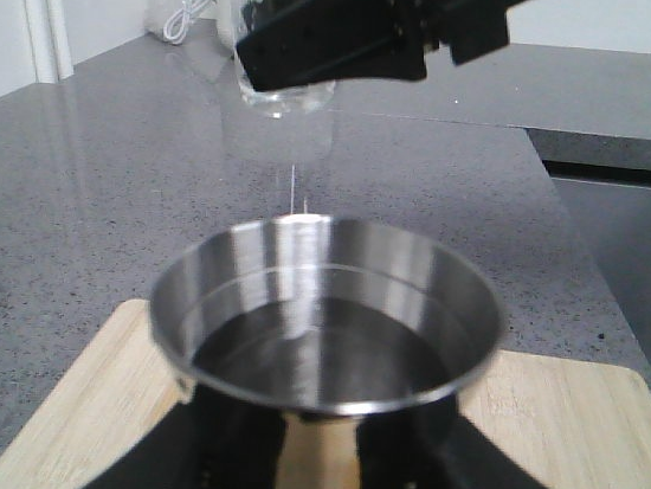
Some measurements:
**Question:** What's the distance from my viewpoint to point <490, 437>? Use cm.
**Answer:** It's 8.5 centimeters away.

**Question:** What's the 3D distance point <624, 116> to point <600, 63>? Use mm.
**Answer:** It's about 374 millimeters.

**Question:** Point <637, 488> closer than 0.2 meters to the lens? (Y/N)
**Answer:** N

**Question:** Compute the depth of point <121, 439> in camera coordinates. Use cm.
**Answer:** 24.4 centimeters.

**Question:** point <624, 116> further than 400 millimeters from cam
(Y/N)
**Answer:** Y

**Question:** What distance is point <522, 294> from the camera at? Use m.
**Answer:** Roughly 0.395 meters from the viewpoint.

